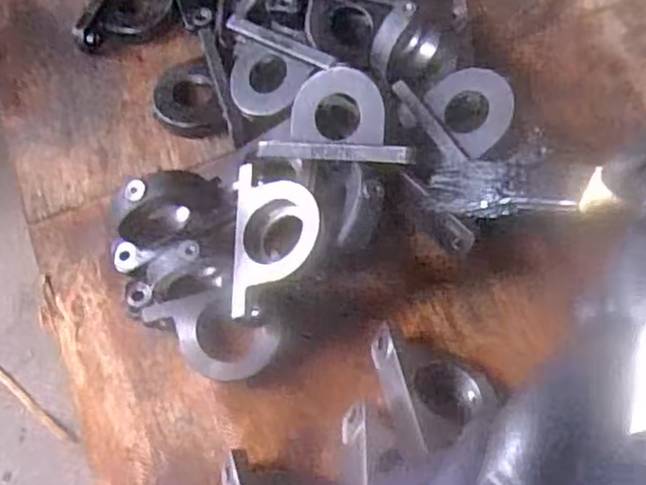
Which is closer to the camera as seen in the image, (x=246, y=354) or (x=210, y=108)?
(x=246, y=354)

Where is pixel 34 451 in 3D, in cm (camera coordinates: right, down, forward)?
(-30.2, 21.9, 74.7)

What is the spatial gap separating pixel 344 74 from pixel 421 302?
0.748 feet

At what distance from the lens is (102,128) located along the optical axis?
78.5cm

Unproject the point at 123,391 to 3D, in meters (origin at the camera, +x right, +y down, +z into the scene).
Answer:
(-0.185, 0.138, 0.661)

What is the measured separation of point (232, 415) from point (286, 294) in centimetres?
12.2

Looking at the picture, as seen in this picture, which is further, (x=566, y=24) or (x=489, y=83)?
(x=566, y=24)

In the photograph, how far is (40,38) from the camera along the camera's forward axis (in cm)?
82.7

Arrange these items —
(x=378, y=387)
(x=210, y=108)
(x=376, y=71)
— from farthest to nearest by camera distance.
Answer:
1. (x=210, y=108)
2. (x=376, y=71)
3. (x=378, y=387)

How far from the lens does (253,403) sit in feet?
2.16

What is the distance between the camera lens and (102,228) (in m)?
0.73

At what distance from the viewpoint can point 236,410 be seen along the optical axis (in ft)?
2.15

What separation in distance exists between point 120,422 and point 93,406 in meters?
0.03

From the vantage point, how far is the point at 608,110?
0.78 meters

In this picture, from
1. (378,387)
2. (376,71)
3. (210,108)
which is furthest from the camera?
(210,108)

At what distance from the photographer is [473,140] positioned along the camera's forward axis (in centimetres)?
66.4

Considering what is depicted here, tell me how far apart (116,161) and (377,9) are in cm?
31.9

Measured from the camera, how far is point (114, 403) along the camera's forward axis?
25.80 inches

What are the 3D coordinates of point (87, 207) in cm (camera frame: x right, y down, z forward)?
(-24.5, -3.7, 74.1)

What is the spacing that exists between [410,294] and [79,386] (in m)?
0.33

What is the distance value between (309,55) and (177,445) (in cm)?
39.0

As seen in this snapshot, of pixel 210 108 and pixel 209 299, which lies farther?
pixel 210 108

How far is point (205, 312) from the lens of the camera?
2.212 feet
